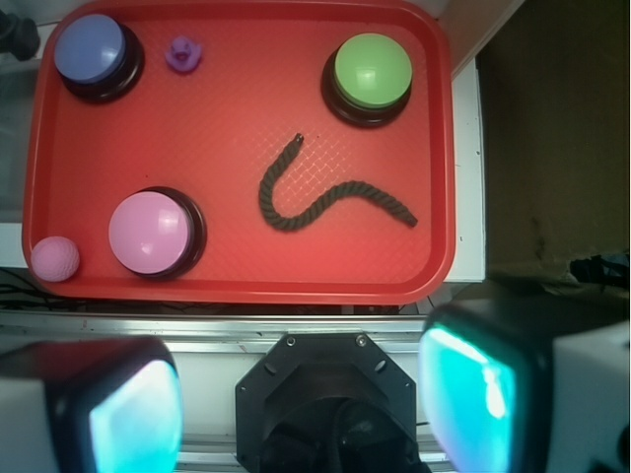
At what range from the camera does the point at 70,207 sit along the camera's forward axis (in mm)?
301

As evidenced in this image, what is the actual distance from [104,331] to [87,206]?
0.120m

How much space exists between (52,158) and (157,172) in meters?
0.108

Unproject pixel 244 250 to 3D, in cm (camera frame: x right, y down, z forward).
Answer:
(-5.2, 0.9, 30.4)

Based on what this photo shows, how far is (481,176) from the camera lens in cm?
31.9

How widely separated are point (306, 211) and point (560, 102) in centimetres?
25.4

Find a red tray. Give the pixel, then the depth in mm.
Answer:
(434, 149), 313 mm

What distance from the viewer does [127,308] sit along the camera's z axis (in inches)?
11.93

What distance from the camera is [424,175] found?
1.034ft

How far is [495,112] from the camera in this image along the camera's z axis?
1.053ft

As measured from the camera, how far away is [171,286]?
296mm

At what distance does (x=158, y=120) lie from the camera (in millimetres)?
310

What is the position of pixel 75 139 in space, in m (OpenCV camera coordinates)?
(-0.221, -0.100, 0.306)

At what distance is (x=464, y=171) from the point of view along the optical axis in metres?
0.319

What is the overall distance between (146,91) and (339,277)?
262 mm

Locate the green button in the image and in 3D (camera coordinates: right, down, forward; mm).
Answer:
[373, 66], at (66, -156, 285)
